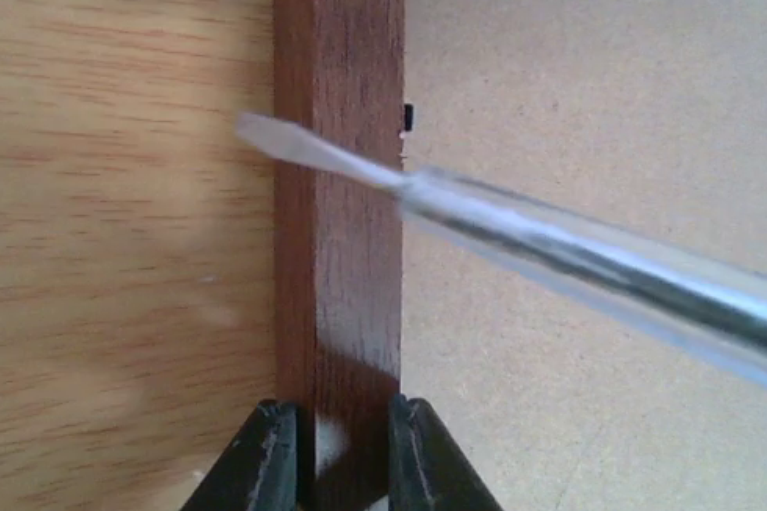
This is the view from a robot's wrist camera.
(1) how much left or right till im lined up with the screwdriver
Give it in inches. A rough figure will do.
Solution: 4 to the right
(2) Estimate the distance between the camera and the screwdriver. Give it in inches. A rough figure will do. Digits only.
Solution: 6
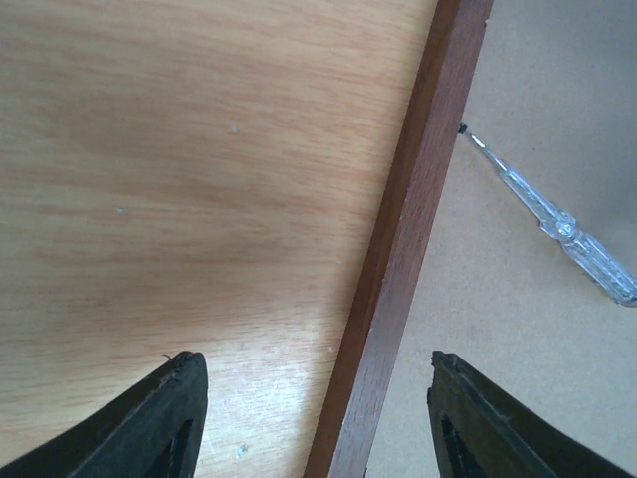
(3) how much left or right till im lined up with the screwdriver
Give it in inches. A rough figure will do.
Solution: 5 to the right
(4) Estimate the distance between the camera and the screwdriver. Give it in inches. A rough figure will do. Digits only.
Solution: 7
